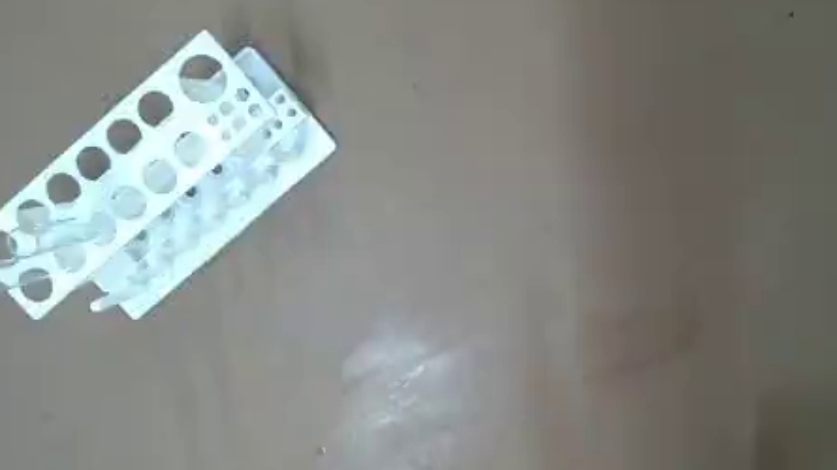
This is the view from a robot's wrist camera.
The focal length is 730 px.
### How long is the rack at its longest point?
About 24.0 centimeters.

